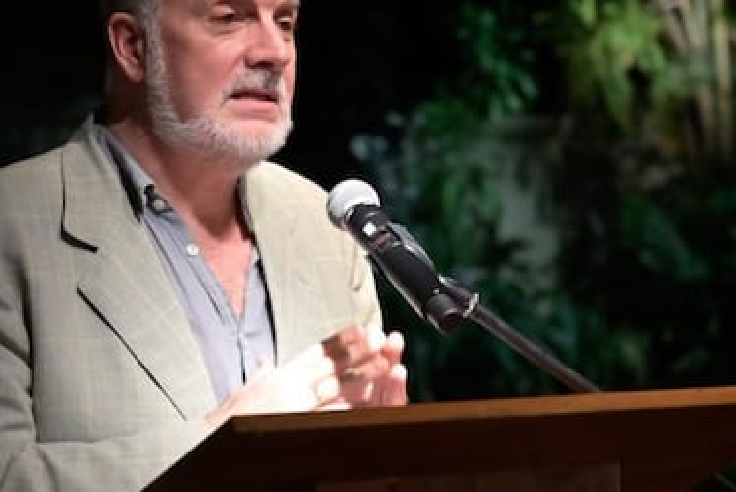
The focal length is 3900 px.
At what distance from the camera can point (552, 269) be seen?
16.8 meters

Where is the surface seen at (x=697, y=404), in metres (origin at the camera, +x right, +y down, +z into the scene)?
(0.28, 0.13, 3.27)

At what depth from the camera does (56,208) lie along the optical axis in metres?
4.54

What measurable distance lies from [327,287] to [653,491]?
1.19 meters

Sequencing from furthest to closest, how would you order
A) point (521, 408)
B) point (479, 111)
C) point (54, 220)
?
point (479, 111) → point (54, 220) → point (521, 408)

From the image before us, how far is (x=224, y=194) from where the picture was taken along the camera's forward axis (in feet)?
15.8

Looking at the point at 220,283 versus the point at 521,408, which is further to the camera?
the point at 220,283

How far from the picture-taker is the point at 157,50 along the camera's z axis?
4732 millimetres

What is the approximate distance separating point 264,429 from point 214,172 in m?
1.92

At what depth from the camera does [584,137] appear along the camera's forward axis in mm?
16750

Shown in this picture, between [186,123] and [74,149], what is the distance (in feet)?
0.50

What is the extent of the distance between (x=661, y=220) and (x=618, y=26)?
87 cm

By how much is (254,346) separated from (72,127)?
36.3 feet

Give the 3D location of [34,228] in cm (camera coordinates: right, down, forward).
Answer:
(-38, -2, 447)

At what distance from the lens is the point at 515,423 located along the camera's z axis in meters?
3.11

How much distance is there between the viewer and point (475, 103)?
16.1 meters

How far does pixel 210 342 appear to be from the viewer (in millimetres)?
4623

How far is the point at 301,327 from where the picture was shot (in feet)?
15.6

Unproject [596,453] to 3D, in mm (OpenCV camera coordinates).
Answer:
(198, 180, 3393)

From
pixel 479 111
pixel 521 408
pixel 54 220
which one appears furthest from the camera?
pixel 479 111

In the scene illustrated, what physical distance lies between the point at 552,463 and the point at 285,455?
0.48 m

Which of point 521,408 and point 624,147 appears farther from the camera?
point 624,147

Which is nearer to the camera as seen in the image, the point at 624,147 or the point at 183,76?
the point at 183,76
